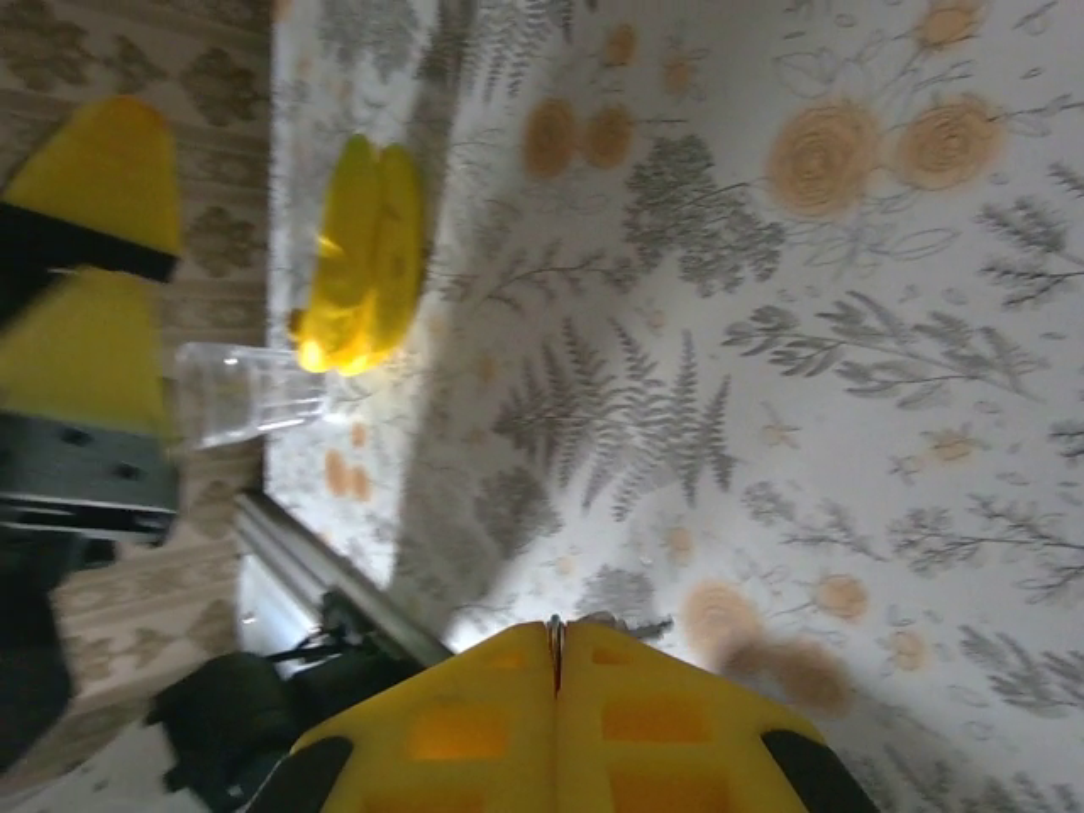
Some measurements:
viewer distance to the yellow banana toy @ x=358, y=253:
39.8 cm
the yellow banana toy @ x=358, y=253 width (real):
6.7 cm
the yellow banana toy @ x=358, y=253 length estimate:
15.2 cm
